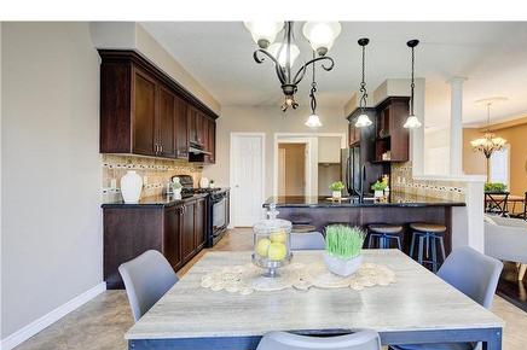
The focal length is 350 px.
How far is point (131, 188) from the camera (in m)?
3.67
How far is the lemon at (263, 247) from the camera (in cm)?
153.5
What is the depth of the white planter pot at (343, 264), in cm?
159.0
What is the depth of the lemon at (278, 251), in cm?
150.8
